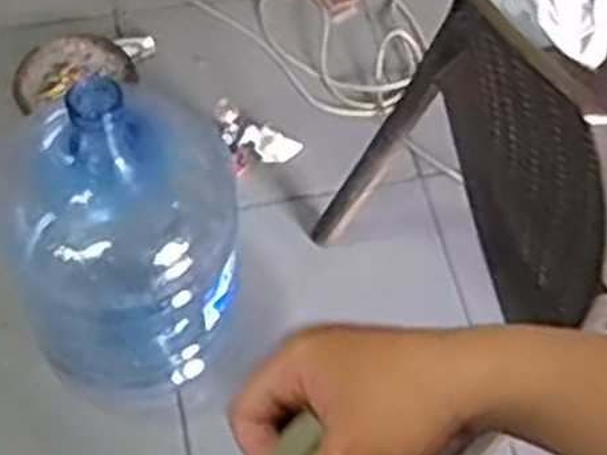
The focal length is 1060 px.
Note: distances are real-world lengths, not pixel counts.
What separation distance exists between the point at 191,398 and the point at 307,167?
1.351 feet

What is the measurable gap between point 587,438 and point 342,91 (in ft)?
4.44

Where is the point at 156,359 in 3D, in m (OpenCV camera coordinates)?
(-0.192, 0.173, 1.431)

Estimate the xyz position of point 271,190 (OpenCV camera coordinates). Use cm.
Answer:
(-4.8, -5.8, 163.1)

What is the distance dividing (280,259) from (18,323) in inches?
14.17

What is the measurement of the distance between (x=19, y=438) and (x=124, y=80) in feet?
1.75

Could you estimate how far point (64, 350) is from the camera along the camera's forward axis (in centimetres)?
138.8

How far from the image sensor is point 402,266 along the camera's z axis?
5.161ft

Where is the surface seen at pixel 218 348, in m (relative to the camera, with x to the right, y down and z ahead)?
(-0.114, 0.162, 1.456)

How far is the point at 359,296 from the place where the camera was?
1.54 meters

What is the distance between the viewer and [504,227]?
105.2cm

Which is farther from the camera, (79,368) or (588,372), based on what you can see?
(79,368)

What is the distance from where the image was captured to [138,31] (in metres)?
1.78

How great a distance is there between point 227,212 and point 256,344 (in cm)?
21.4

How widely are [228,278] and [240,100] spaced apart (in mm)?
472

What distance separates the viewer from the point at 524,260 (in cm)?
102.6

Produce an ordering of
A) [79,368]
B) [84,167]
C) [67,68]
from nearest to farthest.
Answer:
1. [84,167]
2. [79,368]
3. [67,68]

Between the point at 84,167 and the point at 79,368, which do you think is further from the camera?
the point at 79,368

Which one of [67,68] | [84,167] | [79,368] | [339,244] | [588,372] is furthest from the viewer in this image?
[67,68]

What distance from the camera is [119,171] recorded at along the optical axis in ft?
3.71

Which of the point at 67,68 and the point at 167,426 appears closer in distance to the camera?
the point at 167,426

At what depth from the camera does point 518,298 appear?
3.412 ft

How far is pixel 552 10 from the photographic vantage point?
1.09m
